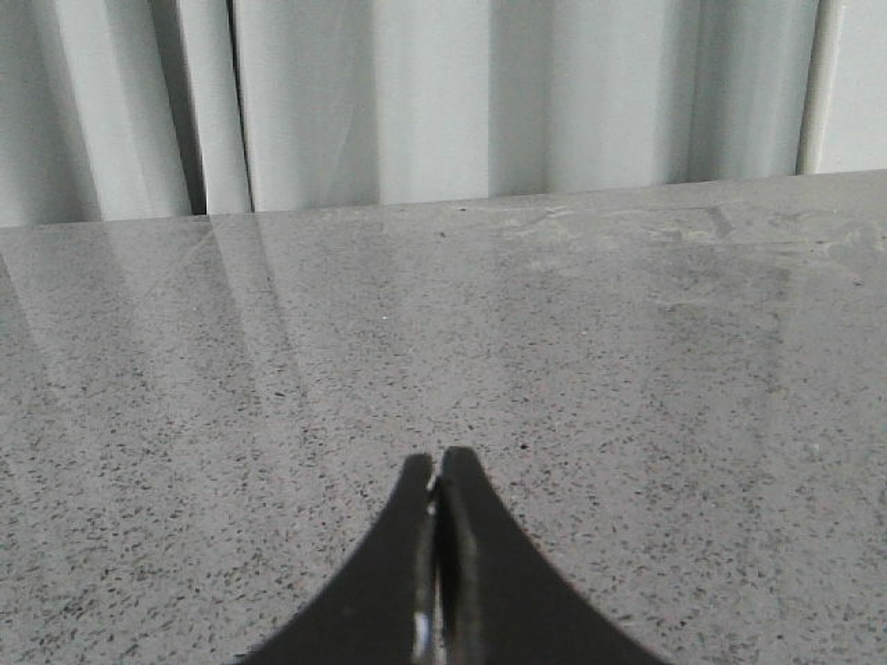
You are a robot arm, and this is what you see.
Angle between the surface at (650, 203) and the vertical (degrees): 90
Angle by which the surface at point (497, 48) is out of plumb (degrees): 1
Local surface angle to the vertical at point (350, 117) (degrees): 3
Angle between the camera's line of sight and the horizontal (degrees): 25
